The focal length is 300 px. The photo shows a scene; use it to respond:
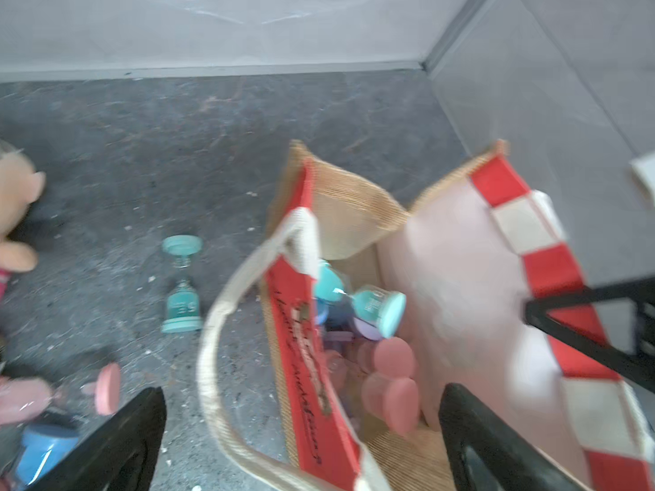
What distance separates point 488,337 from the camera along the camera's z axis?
270 mm

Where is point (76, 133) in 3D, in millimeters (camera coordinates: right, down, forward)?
(-337, -140, 369)

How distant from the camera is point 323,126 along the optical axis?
53.2 centimetres

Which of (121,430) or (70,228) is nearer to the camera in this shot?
(121,430)

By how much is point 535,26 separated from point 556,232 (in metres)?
0.518

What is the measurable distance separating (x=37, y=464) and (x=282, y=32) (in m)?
0.606

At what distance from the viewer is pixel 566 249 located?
222mm

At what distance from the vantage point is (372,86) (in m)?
0.614

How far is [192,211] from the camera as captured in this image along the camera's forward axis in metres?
0.393

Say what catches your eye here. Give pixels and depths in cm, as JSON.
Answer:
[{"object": "pink hourglass", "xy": [0, 405], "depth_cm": 23.9}]

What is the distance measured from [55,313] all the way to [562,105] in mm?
800

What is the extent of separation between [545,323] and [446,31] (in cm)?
66.0

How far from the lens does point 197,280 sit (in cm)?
36.7

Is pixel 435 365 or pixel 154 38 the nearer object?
pixel 435 365

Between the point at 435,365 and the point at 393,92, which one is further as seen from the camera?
the point at 393,92

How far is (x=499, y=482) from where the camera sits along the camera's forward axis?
0.237 feet

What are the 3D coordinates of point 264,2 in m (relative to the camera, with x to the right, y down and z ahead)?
(-0.098, -0.350, 0.445)

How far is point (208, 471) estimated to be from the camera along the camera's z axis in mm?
311
